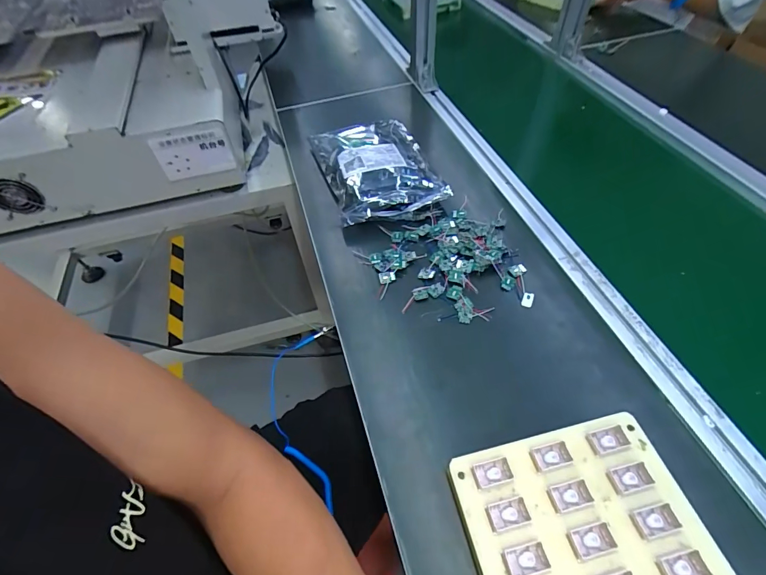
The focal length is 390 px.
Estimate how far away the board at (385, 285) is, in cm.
49.6
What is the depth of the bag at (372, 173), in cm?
62.7
